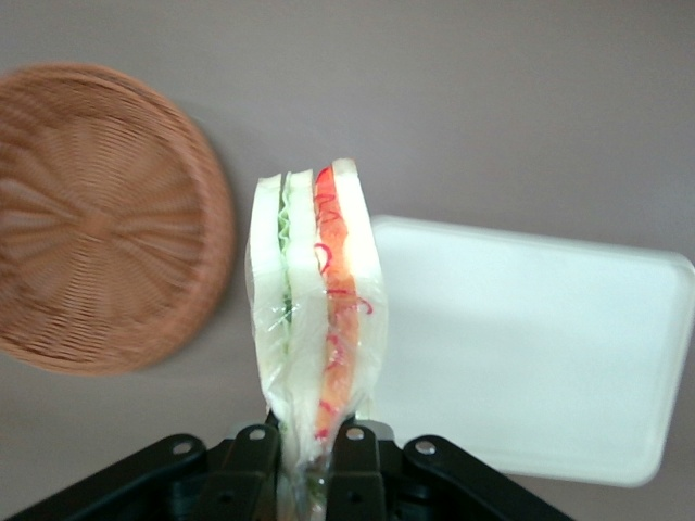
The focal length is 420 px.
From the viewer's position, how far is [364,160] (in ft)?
1.454

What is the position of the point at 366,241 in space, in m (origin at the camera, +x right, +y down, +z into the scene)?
(0.006, -0.010, 0.172)

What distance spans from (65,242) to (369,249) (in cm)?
40.4

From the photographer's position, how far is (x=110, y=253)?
0.436 m

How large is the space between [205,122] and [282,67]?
0.097 meters

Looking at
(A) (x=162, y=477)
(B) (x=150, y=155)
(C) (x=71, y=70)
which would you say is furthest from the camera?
(B) (x=150, y=155)

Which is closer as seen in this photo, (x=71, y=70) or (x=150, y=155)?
(x=71, y=70)

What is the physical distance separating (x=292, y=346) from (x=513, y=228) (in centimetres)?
37.1

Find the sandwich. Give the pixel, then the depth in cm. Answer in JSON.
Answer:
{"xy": [316, 315], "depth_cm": 15.2}

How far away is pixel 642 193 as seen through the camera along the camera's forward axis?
0.452 metres

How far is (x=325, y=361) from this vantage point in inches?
5.57

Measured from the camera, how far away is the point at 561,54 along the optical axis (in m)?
0.434

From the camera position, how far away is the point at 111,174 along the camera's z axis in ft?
1.398

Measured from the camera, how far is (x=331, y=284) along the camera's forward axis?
0.160 metres

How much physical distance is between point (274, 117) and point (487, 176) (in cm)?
23.2

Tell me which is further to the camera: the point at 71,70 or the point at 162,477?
the point at 71,70

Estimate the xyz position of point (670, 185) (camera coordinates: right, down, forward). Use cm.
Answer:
(34.5, -8.7, 45.1)

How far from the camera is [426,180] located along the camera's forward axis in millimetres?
447

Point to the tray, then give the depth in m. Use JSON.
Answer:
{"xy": [521, 347], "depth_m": 0.467}
